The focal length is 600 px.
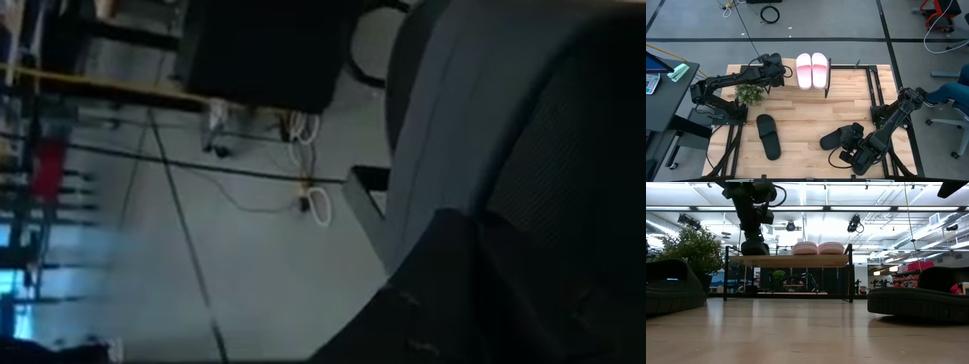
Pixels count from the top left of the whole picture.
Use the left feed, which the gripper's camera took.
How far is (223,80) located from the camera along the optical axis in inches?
84.95

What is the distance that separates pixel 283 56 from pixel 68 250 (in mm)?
3363

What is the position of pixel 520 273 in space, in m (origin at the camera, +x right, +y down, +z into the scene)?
(0.026, 0.012, 0.077)

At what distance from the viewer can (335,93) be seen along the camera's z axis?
2218mm

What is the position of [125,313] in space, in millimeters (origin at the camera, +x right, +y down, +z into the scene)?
(-1351, 908, 4479)

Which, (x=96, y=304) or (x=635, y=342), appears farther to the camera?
(x=96, y=304)

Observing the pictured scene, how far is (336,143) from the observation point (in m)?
2.215

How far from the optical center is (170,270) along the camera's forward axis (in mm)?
3717

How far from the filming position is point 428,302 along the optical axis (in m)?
0.070

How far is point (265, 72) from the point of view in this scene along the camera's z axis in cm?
215.8

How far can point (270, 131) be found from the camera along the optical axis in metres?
2.704

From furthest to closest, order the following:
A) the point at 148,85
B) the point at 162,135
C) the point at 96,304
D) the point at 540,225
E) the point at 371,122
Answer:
the point at 96,304 → the point at 162,135 → the point at 148,85 → the point at 371,122 → the point at 540,225

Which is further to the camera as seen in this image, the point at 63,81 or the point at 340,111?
the point at 63,81

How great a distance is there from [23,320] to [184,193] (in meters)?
2.152

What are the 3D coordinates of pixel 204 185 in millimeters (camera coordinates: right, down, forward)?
(-638, 10, 3437)

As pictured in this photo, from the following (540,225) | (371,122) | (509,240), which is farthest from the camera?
(371,122)

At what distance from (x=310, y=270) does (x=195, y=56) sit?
0.888 metres

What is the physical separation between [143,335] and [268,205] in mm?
1826

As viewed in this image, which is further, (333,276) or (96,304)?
(96,304)

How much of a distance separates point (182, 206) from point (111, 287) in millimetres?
1522

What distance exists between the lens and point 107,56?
115.98 inches

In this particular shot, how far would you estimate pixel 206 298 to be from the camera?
10.655 feet

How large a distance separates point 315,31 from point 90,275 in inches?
147.21
